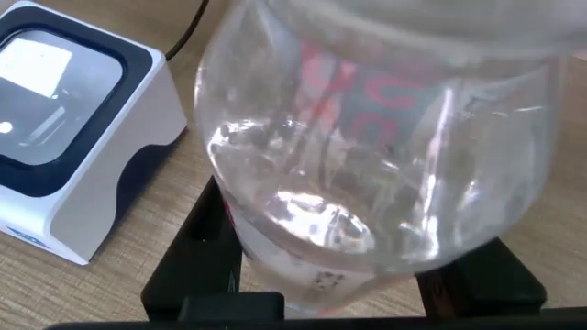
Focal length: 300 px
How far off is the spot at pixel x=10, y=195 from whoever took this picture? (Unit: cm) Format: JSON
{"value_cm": 13.0}
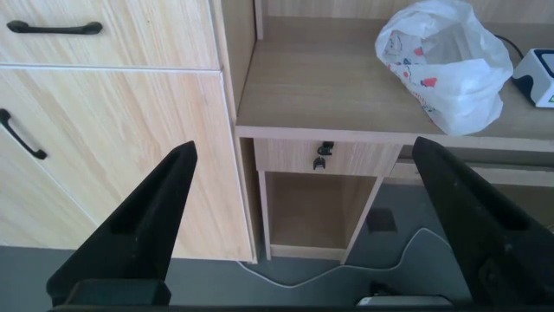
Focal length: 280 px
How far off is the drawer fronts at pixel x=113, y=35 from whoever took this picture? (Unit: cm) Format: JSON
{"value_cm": 38.3}
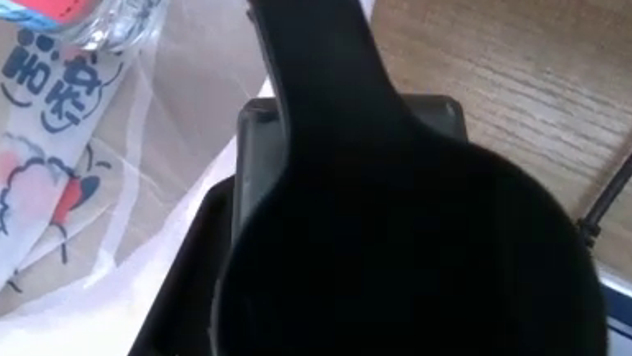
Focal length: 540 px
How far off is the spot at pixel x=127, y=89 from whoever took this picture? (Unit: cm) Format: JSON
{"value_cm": 26.8}
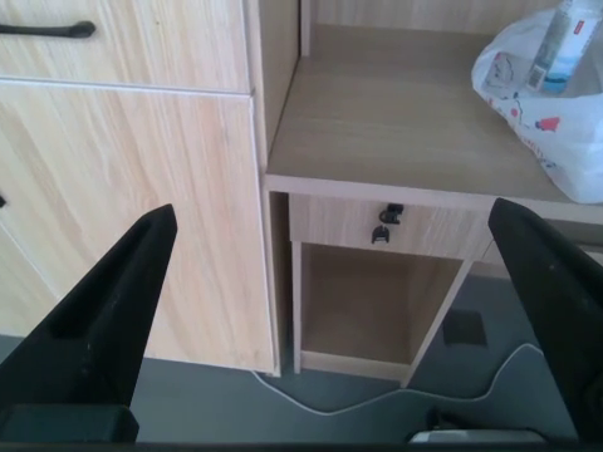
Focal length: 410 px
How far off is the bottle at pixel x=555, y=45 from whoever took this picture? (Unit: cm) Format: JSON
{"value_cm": 54.1}
